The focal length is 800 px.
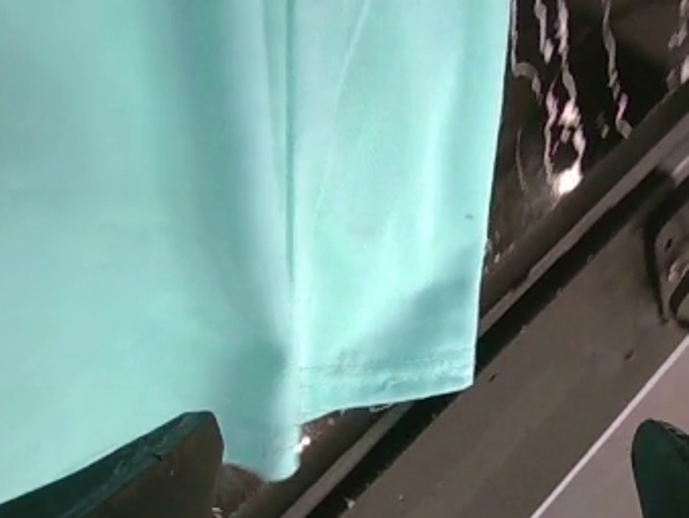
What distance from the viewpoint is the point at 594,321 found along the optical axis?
15.25 inches

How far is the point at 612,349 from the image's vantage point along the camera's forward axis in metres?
0.41

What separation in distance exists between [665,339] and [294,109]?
303 millimetres

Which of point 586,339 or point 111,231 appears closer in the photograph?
point 111,231

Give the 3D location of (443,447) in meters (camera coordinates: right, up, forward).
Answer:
(0.044, -0.084, 0.346)

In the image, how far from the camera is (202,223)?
0.737ft

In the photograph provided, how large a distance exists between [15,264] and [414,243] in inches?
5.08

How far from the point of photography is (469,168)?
279mm

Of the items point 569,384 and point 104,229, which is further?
point 569,384

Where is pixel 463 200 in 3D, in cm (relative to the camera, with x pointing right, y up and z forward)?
(4.3, 2.0, 28.2)

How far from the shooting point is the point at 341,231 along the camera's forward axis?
25.8 cm

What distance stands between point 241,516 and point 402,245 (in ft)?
0.38

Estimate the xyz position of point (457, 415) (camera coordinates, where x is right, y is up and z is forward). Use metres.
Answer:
(0.050, -0.069, 0.345)

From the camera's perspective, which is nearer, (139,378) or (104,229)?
(104,229)

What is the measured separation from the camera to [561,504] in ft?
1.42

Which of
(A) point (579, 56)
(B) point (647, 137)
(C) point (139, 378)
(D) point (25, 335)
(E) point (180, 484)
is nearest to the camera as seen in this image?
(E) point (180, 484)

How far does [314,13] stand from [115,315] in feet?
0.32

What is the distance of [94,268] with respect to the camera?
211 mm

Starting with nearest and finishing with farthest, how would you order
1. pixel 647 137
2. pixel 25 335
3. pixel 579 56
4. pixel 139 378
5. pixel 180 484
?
pixel 180 484
pixel 25 335
pixel 139 378
pixel 579 56
pixel 647 137

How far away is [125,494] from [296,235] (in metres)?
0.14

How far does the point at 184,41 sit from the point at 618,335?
288 mm

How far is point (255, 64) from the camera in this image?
0.22m

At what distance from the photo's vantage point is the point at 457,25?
0.26m
